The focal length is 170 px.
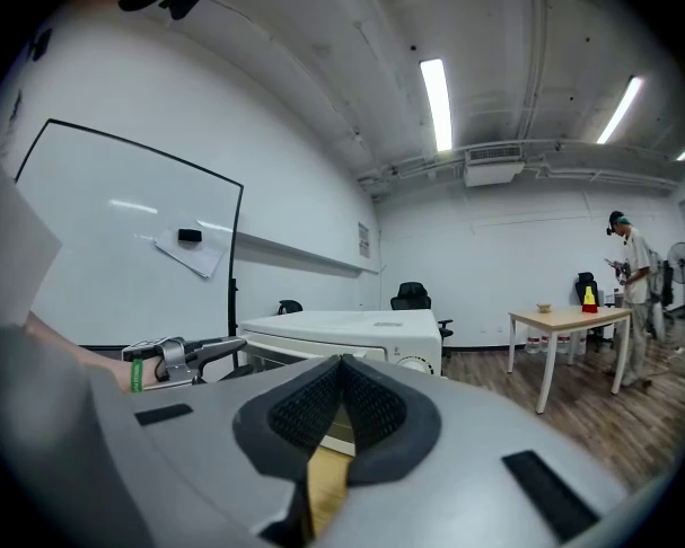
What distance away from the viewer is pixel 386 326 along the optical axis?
274 mm

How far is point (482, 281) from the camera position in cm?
231.1

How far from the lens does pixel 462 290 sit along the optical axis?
2477mm

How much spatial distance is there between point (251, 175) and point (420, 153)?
2.56 metres

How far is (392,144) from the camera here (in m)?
2.12

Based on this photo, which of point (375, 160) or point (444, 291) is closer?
point (375, 160)

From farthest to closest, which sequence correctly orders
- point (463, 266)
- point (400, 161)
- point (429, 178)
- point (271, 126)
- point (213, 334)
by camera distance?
point (429, 178) > point (463, 266) > point (400, 161) > point (271, 126) > point (213, 334)

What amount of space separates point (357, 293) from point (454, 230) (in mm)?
2011

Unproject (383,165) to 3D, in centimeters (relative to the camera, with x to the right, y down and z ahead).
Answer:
(65.6, -176.9, 244.1)

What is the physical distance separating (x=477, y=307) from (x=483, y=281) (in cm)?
43.4

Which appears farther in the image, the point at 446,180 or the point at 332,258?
the point at 446,180

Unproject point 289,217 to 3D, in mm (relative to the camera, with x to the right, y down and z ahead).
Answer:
(-462, -494, 1402)

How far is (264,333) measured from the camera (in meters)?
0.34

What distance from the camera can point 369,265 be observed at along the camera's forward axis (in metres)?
2.81

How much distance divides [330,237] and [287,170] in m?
0.83

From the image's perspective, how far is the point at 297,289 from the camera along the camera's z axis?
161.9cm

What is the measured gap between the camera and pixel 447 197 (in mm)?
2658

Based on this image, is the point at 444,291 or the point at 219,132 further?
the point at 444,291

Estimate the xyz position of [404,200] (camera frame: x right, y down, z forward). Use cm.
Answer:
(122.5, -146.2, 309.1)

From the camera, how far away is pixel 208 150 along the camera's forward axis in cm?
78.3

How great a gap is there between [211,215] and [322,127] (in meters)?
1.86

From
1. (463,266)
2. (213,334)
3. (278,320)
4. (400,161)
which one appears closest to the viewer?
(278,320)

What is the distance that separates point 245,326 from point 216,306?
546 mm
